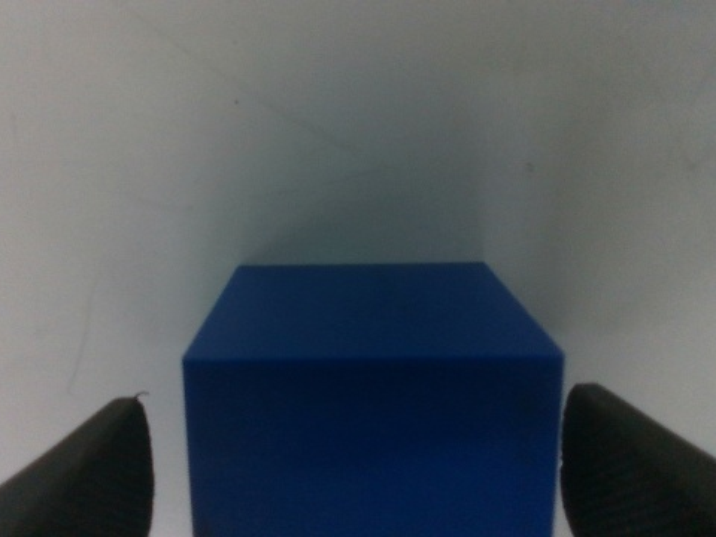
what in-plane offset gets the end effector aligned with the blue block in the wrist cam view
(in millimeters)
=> Roughly 2 mm right and 23 mm up.
